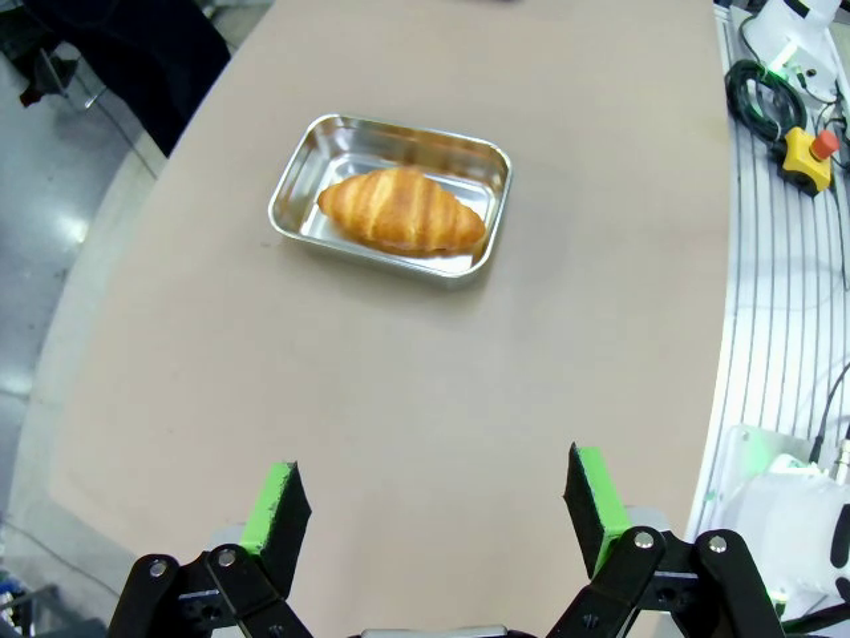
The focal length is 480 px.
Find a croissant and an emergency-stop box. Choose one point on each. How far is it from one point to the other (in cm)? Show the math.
Croissant: pixel (400, 210), depth ≈ 39.1 cm
Emergency-stop box: pixel (808, 152), depth ≈ 52.7 cm
Difference across the image ≈ 61.6 cm
Depth difference = 52.7 - 39.1 = 13.6 cm
Distance = √(difference across the image² + depth difference²) = √(61.6² + 13.6²) = 63.1 cm
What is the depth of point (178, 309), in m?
0.419
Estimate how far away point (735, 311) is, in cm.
53.4
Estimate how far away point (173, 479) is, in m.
0.377
